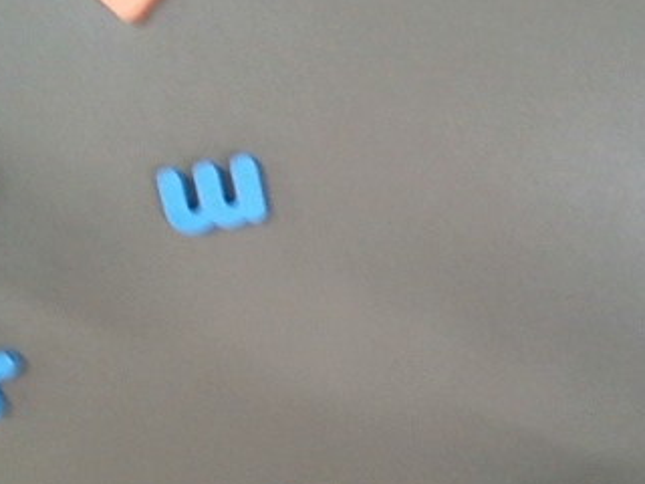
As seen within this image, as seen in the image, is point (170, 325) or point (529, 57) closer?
point (529, 57)

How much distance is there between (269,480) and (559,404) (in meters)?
0.12

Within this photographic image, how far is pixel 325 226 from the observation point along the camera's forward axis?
0.30m

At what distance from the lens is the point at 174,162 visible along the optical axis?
0.30 meters

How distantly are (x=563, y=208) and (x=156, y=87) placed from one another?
0.16 metres

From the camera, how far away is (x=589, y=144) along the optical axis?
0.29 meters

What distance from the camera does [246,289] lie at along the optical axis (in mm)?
304

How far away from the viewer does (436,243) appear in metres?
0.30

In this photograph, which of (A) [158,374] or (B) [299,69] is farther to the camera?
(A) [158,374]

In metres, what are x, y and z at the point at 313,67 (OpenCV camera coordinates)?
(-0.003, -0.062, 0.288)

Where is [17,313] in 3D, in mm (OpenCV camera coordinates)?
(-119, 28, 309)

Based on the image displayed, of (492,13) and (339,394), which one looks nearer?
(492,13)

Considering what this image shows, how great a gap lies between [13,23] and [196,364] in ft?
0.46

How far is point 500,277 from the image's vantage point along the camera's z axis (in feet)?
0.98

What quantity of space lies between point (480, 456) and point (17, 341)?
192 millimetres

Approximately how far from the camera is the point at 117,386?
314 mm

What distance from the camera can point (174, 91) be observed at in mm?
291

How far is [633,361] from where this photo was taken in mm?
305

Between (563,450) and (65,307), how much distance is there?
20.8 cm

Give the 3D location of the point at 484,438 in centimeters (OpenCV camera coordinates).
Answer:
(6.7, 8.1, 31.3)

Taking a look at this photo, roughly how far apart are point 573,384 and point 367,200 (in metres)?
0.11
